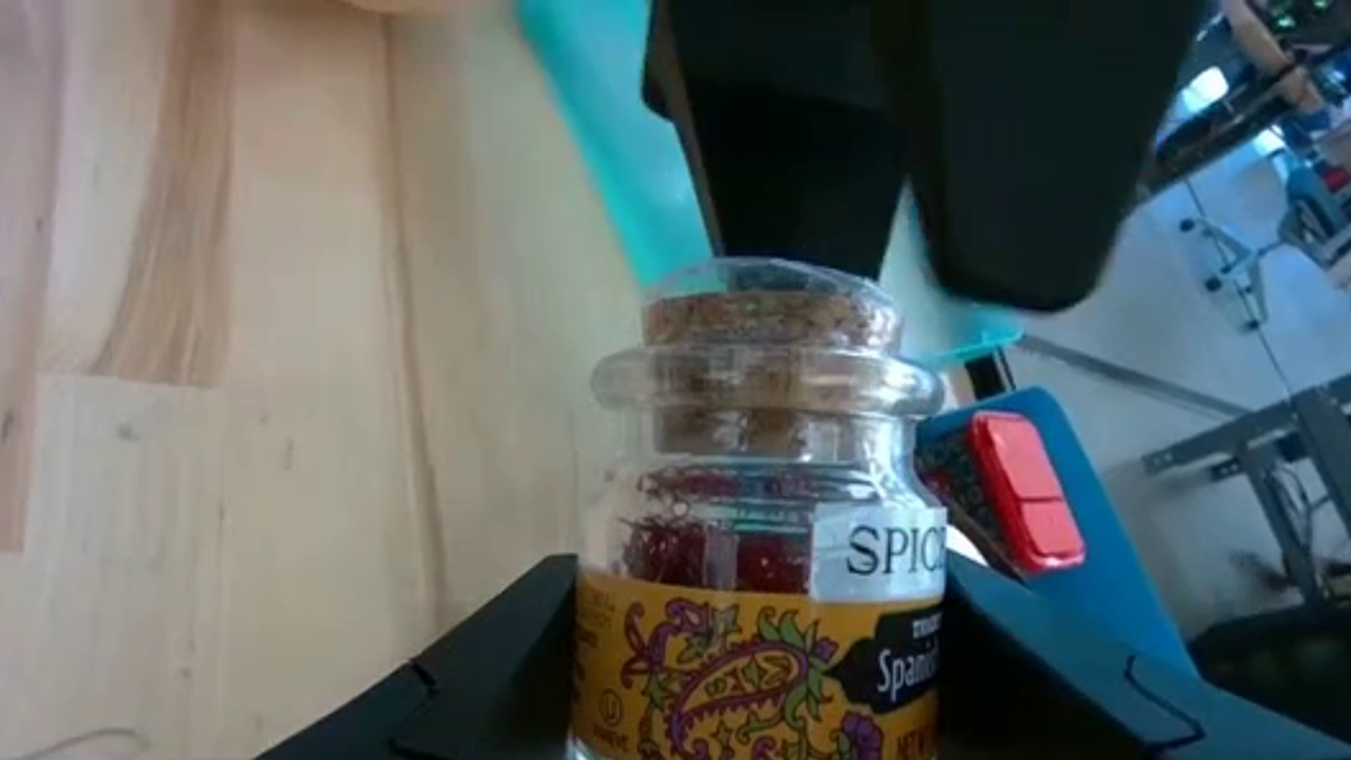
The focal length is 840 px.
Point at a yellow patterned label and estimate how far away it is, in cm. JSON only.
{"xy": [745, 689], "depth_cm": 7.7}
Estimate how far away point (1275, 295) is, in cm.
394.6
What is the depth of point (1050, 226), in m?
0.061
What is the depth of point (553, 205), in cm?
34.9
